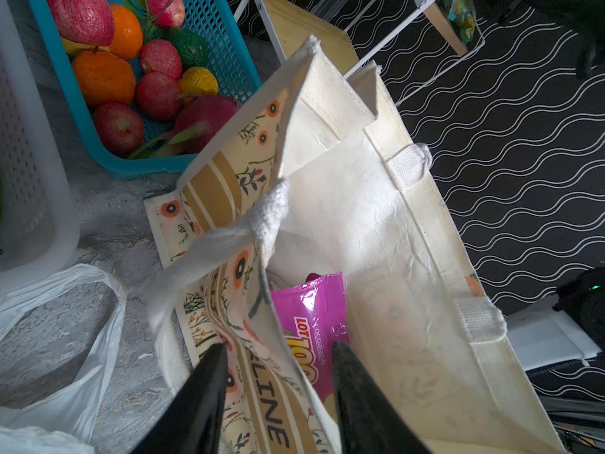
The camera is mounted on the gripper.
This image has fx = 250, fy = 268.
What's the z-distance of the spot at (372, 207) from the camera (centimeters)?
Approx. 29.0 cm.
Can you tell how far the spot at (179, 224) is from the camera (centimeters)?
Approx. 33.5 cm.
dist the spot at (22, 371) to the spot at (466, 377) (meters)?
Approx. 0.414 m.
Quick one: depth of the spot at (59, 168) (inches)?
Approx. 7.2 in.
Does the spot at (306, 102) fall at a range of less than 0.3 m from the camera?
Yes.
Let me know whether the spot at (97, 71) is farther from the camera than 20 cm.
Yes.
